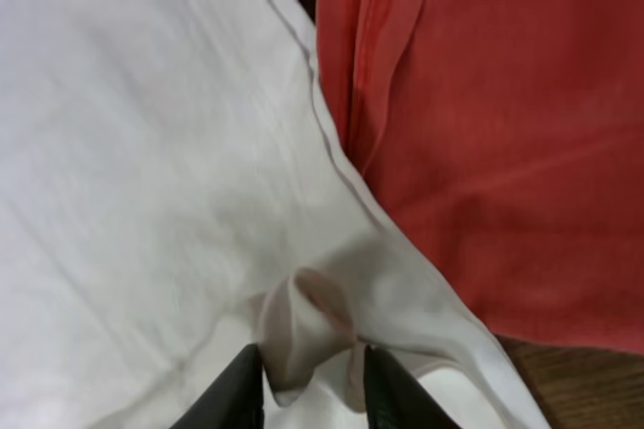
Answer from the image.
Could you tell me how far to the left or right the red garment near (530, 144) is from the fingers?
right by 2.1 in
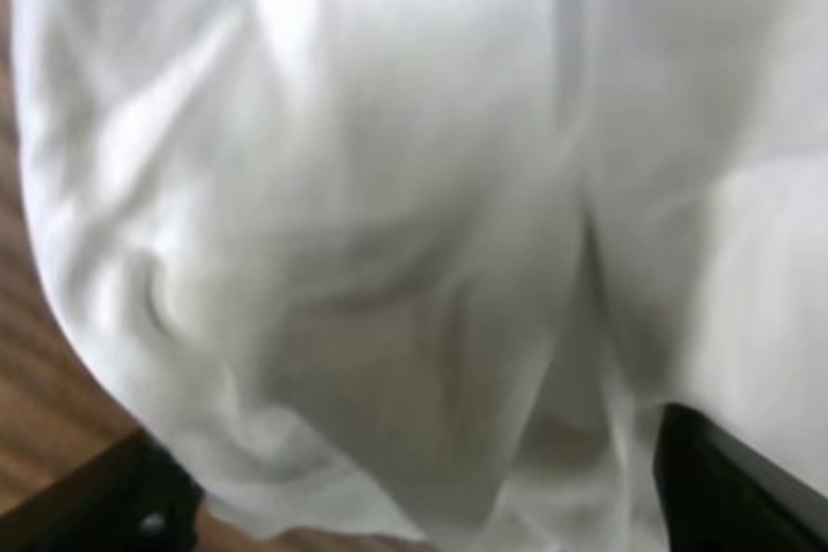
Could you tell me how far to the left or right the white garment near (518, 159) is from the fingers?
right by 0.5 in
